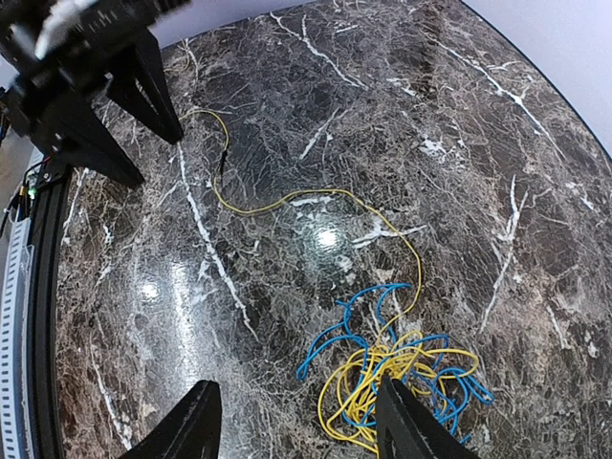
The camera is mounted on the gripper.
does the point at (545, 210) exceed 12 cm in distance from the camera yes
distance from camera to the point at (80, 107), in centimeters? 15 cm
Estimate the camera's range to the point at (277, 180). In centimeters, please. 33 cm
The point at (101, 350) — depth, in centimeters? 28 cm
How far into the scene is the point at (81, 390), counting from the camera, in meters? 0.26 m
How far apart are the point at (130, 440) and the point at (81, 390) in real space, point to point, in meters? 0.08 m
